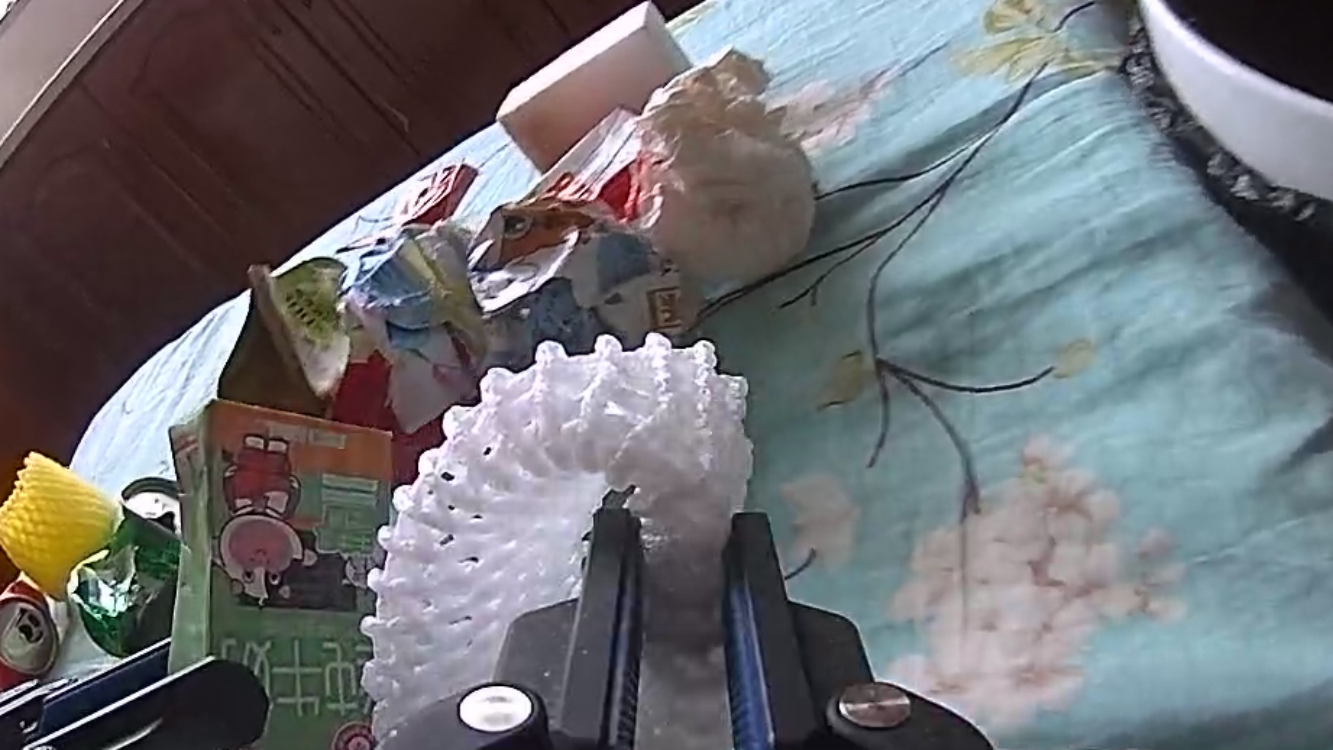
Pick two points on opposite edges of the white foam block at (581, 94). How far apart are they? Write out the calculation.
Actual size ≈ 7.8 cm
Edge pixels: (513, 140), (671, 36)
Size in pixels = √((671 - 513)² + (140 - 36)²) = 189 px
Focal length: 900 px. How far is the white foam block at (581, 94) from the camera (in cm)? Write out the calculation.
Depth = focal length × actual size / size in pixels = 900 × 7.8 / 189 = 37.1 cm
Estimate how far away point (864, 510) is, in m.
0.191
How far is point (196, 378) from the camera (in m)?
0.543
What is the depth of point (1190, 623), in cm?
13.0
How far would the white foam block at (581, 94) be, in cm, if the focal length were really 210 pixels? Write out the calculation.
Depth = focal length × actual size / size in pixels = 210 × 7.8 / 189 = 8.7 cm
